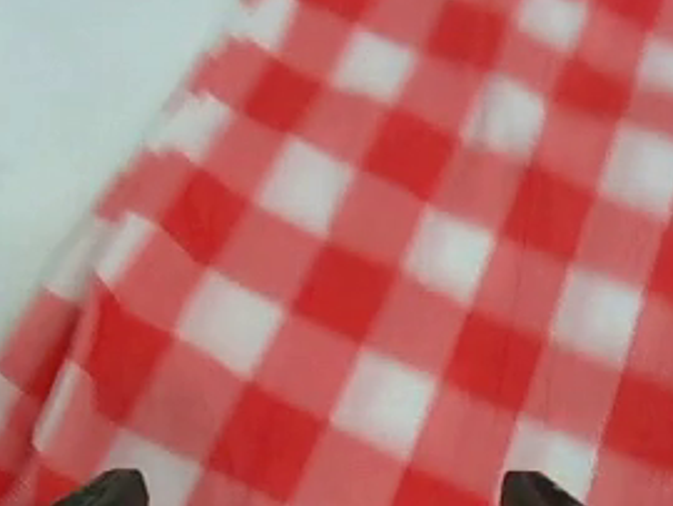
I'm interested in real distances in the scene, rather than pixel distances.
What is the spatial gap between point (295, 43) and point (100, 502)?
0.284 m

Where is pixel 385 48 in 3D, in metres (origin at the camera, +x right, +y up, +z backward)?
(0.019, 0.079, -0.394)

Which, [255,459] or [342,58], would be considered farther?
[342,58]

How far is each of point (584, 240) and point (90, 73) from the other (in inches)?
7.44

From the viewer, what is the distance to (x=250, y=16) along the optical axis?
391mm

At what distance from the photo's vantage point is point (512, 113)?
15.19 inches

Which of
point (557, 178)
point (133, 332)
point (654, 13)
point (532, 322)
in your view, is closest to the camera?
point (133, 332)

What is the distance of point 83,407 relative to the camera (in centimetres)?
29.2

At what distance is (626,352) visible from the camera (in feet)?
1.105

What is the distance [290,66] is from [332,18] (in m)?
0.031

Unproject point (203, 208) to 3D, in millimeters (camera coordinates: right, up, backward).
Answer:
(-45, 14, -339)

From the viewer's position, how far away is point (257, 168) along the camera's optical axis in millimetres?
353

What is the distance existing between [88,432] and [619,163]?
0.223 meters

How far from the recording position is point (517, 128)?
382mm

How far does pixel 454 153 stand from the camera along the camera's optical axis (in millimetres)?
372

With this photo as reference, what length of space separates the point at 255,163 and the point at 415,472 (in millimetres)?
125

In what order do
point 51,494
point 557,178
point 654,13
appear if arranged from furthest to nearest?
point 654,13 → point 557,178 → point 51,494

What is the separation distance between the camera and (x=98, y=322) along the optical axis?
0.306 m

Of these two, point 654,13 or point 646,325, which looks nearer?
point 646,325

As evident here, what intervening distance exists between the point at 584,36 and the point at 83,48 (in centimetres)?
20.0

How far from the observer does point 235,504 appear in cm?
28.4

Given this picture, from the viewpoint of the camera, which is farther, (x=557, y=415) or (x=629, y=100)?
(x=629, y=100)

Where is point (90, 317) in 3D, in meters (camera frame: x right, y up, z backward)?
(-0.076, -0.021, -0.304)
